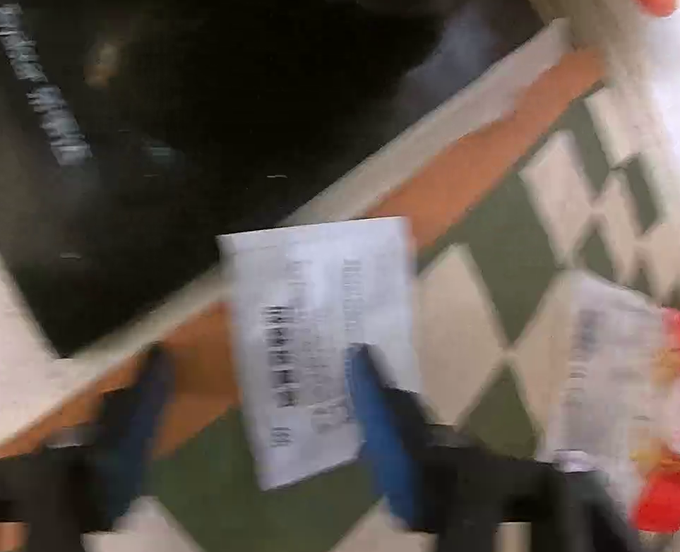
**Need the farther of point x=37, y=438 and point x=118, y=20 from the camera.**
Farther: point x=118, y=20

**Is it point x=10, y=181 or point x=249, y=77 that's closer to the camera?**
It looks like point x=10, y=181 is nearer.

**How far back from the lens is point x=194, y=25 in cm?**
15.2 cm or so.

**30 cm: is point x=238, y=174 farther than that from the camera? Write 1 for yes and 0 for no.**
0

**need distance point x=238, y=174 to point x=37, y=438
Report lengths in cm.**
approx 12.5 cm

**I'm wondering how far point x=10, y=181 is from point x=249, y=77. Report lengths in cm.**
The distance is about 10.6 cm.

